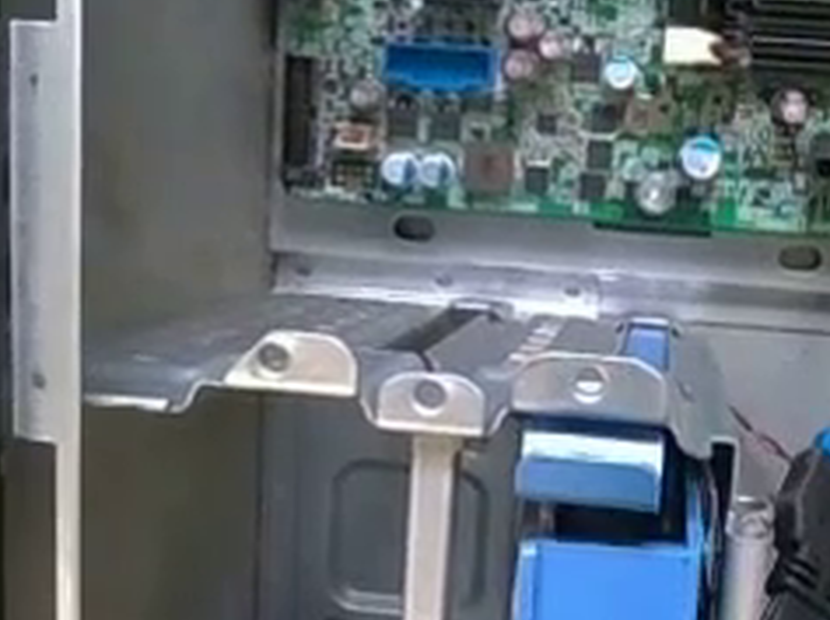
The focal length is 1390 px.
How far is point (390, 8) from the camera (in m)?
0.291
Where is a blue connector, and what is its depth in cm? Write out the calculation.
Position in the image: (439, 68)
Endpoints: (383, 68), (495, 68)
Apparent size = 495 − 383 = 112 px
Real size ≈ 2.4 cm
Depth = focal length × real size / apparent size = 1390 × 2.4 / 112 = 29.8 cm
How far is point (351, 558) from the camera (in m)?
0.329
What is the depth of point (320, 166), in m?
0.300
